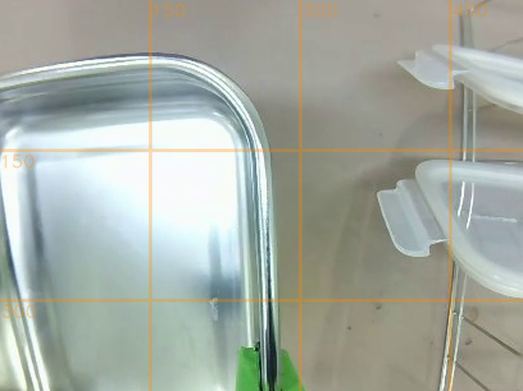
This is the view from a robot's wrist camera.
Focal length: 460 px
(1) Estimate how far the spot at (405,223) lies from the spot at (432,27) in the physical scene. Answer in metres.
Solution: 0.174
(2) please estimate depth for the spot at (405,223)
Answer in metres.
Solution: 0.217
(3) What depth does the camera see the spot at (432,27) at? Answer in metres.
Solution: 0.310
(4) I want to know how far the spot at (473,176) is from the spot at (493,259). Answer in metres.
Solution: 0.150
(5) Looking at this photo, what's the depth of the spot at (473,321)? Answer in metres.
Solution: 0.321
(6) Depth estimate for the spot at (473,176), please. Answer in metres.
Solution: 0.313
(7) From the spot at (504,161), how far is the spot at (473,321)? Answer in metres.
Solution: 0.122
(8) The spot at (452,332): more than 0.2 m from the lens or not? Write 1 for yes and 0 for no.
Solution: 1
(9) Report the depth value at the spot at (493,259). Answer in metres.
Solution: 0.180
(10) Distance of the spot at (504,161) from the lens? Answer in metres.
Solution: 0.314
